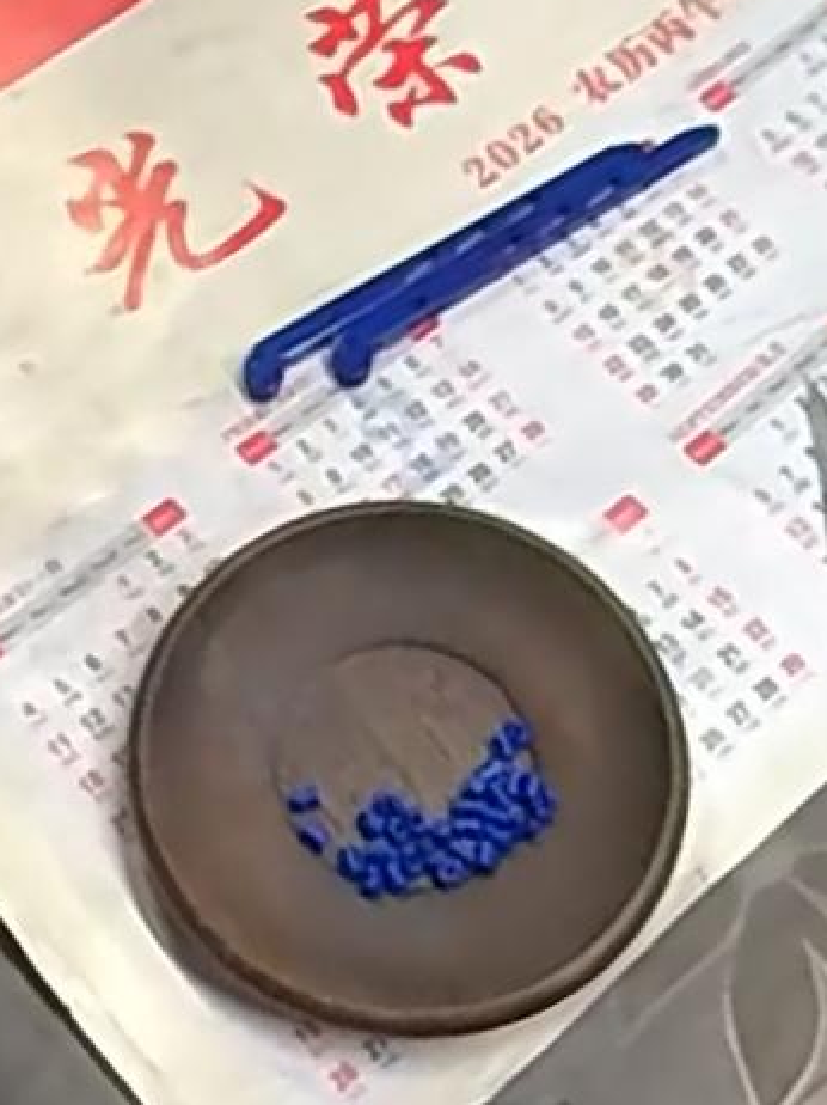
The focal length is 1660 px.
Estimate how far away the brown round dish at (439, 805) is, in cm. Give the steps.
Endpoints: (123, 770), (689, 770)
Real size ≈ 12.1 cm
Apparent size = 689 - 123 = 566 px
Depth = focal length × real size / apparent size = 1660 × 12.1 / 566 = 35.5 cm
